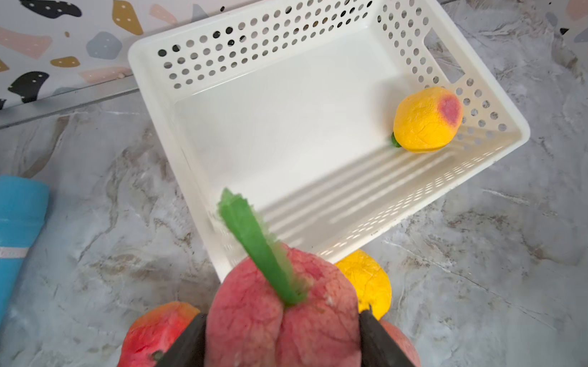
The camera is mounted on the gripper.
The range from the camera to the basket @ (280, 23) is 0.280 meters.
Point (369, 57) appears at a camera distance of 0.356 meters.
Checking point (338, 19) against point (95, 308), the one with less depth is point (95, 308).
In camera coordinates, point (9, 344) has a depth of 0.215 meters.
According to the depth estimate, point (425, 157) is 0.326 meters from the camera.
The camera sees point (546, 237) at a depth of 0.327 meters.
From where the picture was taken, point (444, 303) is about 0.285 meters away.
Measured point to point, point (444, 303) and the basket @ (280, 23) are 0.357 meters apart.
